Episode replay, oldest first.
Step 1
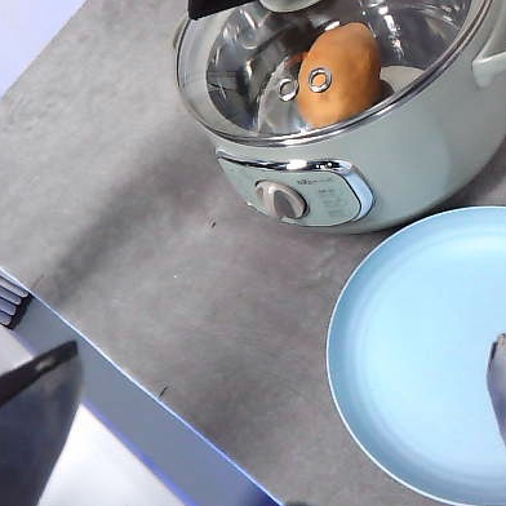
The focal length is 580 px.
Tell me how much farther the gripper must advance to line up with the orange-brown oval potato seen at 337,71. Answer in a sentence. That'd be 0.328 m.
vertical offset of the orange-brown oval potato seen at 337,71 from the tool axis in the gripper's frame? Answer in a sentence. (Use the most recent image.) You need 0.036 m up.
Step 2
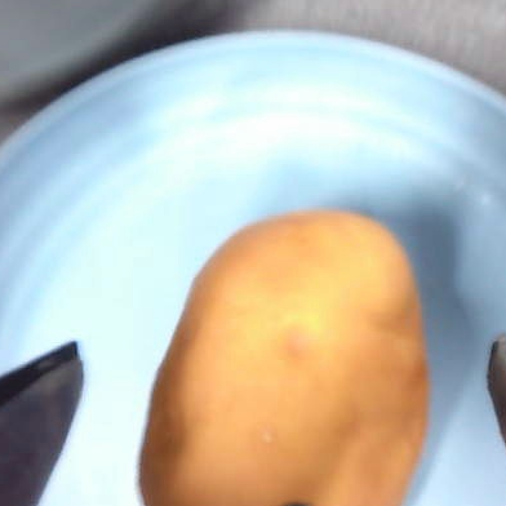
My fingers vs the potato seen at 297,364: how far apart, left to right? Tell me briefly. Estimate: 0.002 m to the right.
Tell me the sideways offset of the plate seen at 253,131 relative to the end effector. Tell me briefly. Probably 0.010 m to the left.
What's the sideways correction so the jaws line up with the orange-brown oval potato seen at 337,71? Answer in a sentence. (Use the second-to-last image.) My estimate is 0.037 m to the right.
